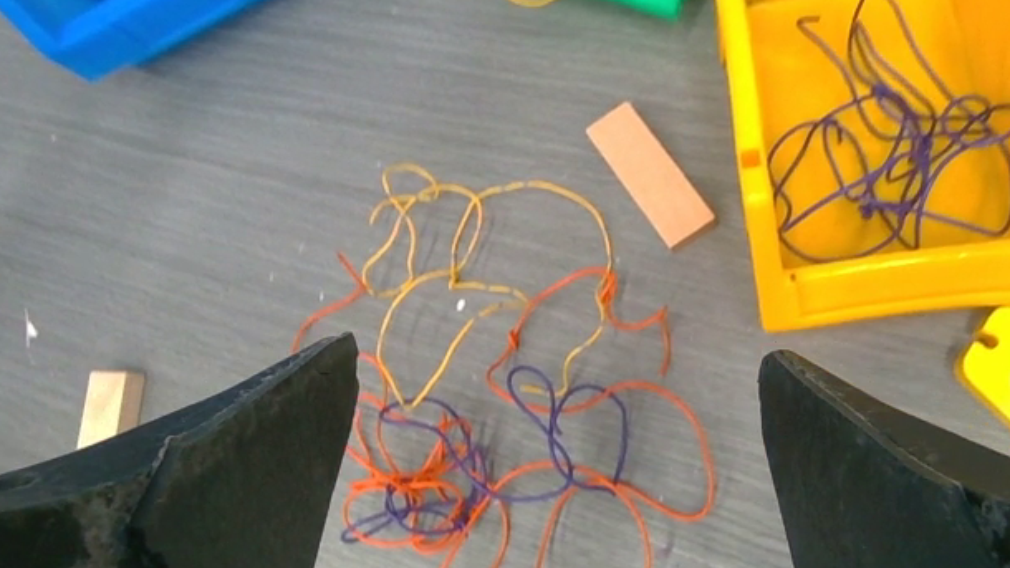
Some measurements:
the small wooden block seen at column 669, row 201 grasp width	2.5 centimetres
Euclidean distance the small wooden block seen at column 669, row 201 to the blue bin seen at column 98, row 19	33.6 centimetres
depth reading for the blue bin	39.8 centimetres
